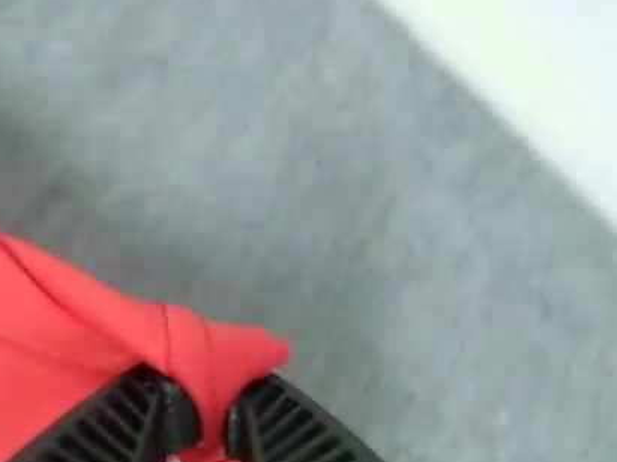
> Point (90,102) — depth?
23.8 centimeters.
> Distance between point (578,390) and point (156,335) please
28.7 centimeters.
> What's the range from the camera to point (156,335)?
12.7 centimeters.
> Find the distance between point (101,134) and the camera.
23.9 centimeters.
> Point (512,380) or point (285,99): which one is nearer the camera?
Point (285,99).
